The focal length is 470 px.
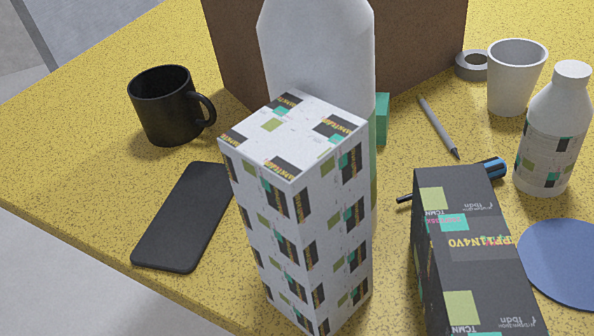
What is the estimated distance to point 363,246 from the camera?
383 millimetres

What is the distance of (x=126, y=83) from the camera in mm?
781

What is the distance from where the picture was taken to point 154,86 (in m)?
0.662

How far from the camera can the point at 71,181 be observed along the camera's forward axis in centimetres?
61.6

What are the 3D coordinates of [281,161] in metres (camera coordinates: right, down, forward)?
(-0.010, -0.004, 0.287)

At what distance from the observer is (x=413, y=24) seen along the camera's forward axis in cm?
60.5

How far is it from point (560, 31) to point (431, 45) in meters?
0.241

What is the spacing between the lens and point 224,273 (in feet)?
1.573

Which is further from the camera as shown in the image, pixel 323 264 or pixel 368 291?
pixel 368 291

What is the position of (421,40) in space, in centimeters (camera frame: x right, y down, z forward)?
(16.5, -17.0, 62.9)

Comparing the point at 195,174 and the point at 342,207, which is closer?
the point at 342,207

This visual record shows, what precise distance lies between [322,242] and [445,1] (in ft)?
1.409

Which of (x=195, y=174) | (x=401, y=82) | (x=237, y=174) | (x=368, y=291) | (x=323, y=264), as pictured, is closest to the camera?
(x=237, y=174)

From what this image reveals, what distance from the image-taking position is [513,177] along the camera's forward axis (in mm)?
516

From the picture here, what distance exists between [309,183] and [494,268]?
0.492 ft

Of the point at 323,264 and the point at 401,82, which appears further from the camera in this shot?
the point at 401,82

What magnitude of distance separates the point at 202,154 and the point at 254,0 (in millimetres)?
218

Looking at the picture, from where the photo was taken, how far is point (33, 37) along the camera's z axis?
1663 millimetres

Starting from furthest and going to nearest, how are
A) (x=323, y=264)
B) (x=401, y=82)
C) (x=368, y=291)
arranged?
(x=401, y=82), (x=368, y=291), (x=323, y=264)

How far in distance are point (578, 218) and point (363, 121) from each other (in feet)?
0.995

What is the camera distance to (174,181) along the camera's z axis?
0.590 metres

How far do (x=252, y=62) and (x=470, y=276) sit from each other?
1.219 feet

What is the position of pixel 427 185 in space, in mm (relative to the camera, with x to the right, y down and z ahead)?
(109, 15, 393)
